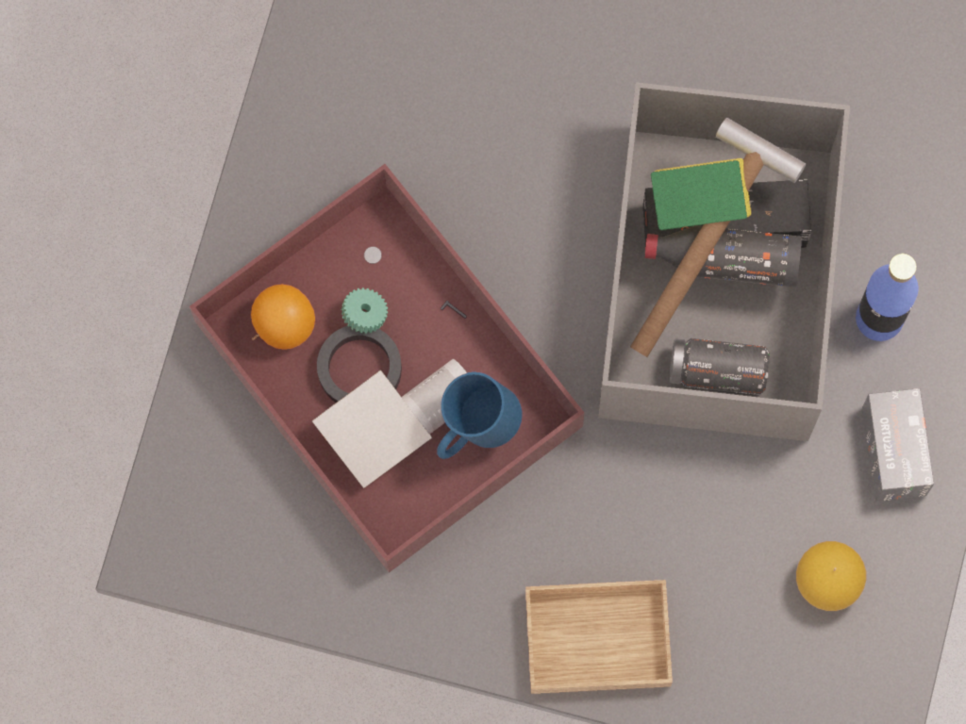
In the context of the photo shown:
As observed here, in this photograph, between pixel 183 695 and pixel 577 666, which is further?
pixel 183 695

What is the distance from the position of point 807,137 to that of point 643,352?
1.192ft

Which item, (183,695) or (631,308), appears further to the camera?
(183,695)

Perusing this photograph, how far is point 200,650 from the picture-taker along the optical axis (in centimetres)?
462.1

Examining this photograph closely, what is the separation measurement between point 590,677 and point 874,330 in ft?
1.808

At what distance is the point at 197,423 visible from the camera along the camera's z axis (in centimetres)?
376.8

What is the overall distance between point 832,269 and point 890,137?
29.5 centimetres

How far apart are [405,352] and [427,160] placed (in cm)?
25.2

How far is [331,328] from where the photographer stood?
379.3 centimetres

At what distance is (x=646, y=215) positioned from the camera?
3756mm

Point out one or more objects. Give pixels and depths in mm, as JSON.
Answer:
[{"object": "jar", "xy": [720, 366], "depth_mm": 3715}, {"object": "bottle", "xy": [888, 299], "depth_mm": 3633}]

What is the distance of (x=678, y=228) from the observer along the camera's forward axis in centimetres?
374.4

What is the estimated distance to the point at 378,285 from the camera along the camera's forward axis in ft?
12.487

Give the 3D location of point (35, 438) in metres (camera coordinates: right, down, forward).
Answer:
(-0.690, 0.119, 4.705)

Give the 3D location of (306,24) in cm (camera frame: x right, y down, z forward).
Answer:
(-22.6, -43.1, 389.5)

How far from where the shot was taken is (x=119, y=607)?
463.9 centimetres

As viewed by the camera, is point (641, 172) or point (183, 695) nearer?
point (641, 172)

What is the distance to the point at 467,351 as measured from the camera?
12.415ft
